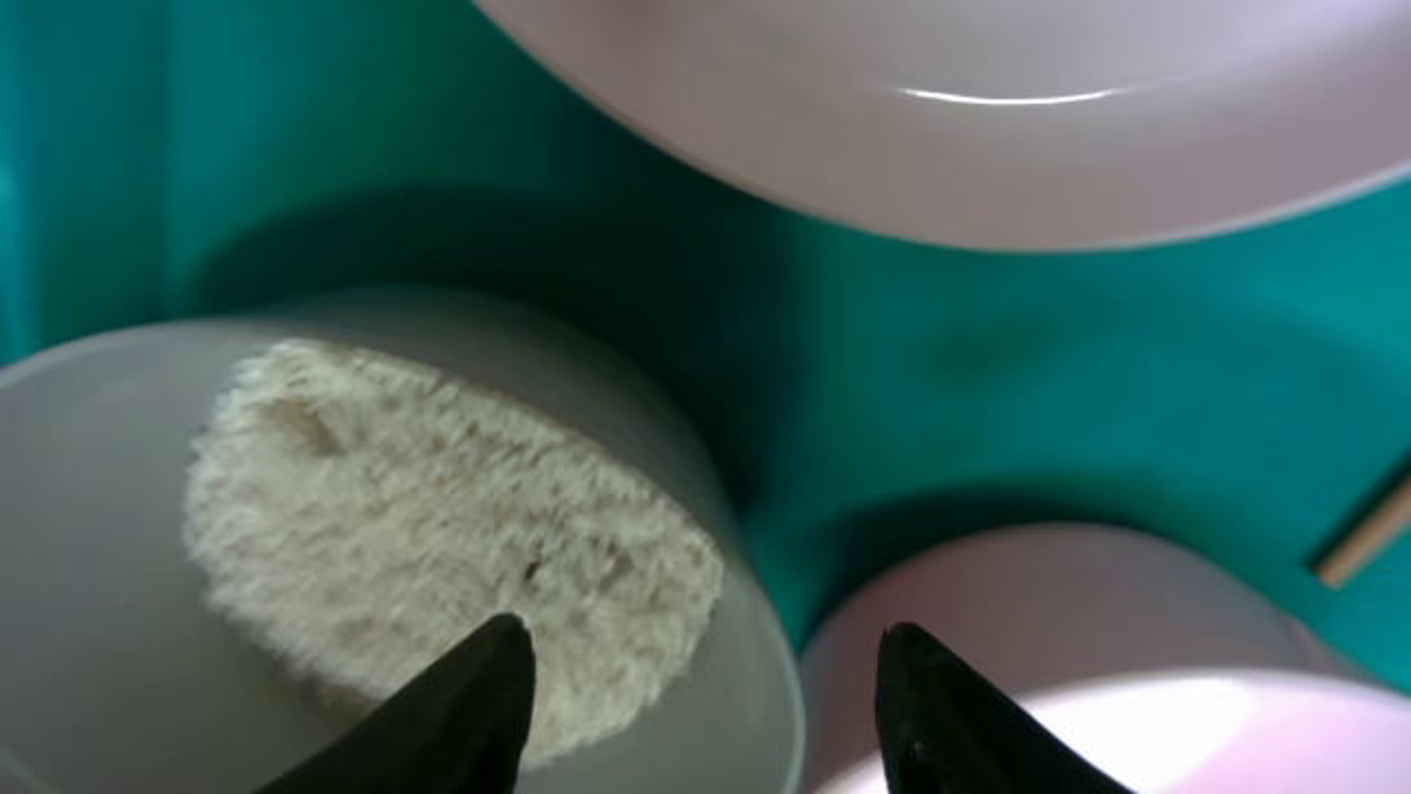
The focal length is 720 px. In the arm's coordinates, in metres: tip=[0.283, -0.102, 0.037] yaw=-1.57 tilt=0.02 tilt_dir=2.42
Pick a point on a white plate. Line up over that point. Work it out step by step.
White plate: pixel (1021, 124)
Spot straight below the gripper: (706, 499)
Error right in the picture ≈ 0.042 m
Error up in the picture ≈ 0.064 m
Picture right, in the arm's axes = (cos(yaw), sin(yaw)) = (cos(-1.57), sin(-1.57)) = (0.001, -1.000)
Picture up, in the arm's axes = (-sin(yaw), cos(yaw)) = (1.000, 0.001)
Move = error right × picture right + error up × picture up = 0.042 × (0.001, -1.000) + 0.064 × (1.000, 0.001) = (0.064, -0.042) m
Goal = tip + move = (0.283, -0.102) + (0.064, -0.042) = (0.347, -0.144) m
Length of the move = √(0.064² + (-0.042)²) = 0.077 m
Lined up before the move (within 0.02 m)? 0.077 ≥ 0.02, so no
